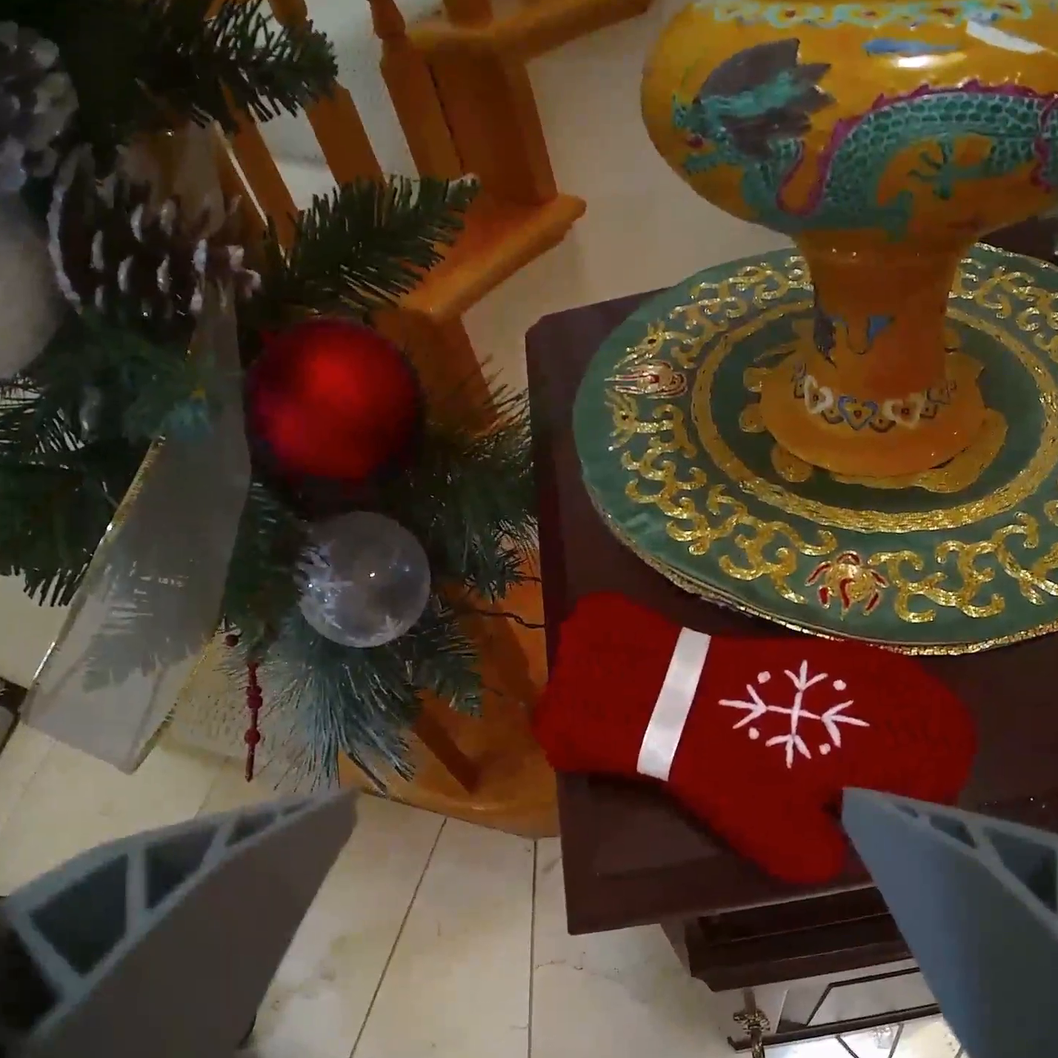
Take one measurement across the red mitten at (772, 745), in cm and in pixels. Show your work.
Actual span ≈ 11.9 cm
Edge pixels: (549, 680), (952, 799)
Span in pixels = sqrt((952 - 549)^2 + (799 - 680)^2) = 420 px
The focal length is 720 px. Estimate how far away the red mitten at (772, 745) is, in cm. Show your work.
Distance = focal length * actual span / span in pixels = 720 * 11.9 / 420 = 20.4 cm
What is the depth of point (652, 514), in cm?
27.9
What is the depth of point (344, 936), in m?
0.899
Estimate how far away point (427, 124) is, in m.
0.686
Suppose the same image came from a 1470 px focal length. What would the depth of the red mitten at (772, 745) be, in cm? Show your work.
Distance = focal length * actual span / span in pixels = 1470 * 11.9 / 420 = 41.6 cm
